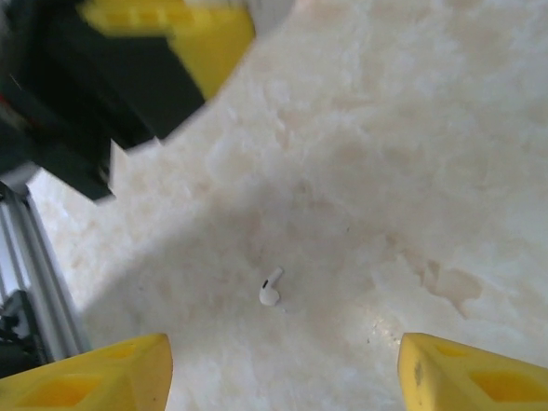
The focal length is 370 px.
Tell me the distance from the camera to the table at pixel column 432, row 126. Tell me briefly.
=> 306 mm, roughly.
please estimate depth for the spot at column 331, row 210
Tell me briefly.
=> It's roughly 315 mm from the lens.
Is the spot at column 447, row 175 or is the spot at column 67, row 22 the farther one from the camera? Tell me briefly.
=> The spot at column 447, row 175, it's more distant.
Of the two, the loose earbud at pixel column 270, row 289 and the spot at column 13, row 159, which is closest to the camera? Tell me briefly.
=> The spot at column 13, row 159 sits closer.
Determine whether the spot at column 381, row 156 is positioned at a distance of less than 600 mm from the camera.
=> Yes.
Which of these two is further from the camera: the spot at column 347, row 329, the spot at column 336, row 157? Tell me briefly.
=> The spot at column 336, row 157 lies farther out.
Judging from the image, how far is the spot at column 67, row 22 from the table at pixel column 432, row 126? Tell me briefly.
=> 269 mm
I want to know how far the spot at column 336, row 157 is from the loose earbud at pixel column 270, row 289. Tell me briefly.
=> Straight line: 132 mm.
